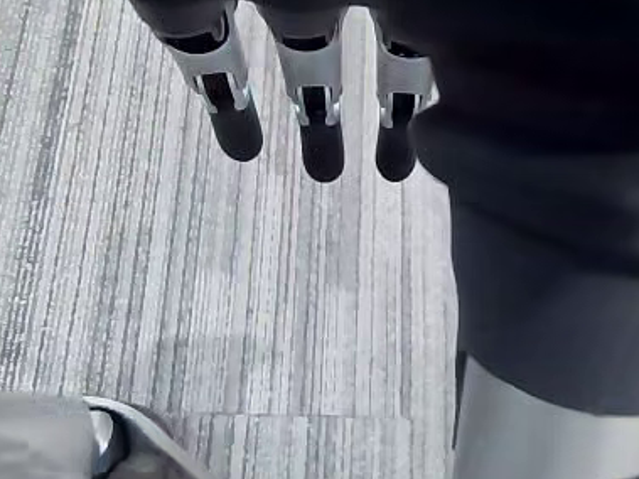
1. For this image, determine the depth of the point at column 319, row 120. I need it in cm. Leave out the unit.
18
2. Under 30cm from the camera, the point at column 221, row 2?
yep
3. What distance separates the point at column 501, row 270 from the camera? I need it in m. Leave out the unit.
0.06
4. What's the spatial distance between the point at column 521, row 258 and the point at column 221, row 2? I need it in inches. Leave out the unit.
3
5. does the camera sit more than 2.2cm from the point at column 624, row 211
yep
